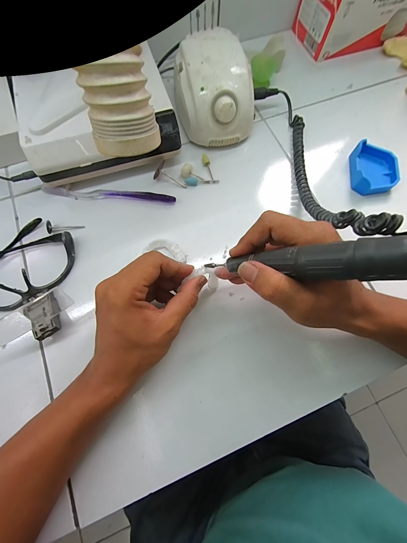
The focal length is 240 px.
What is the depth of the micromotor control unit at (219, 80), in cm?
34.6
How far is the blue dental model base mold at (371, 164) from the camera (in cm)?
34.6
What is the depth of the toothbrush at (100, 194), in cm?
33.0
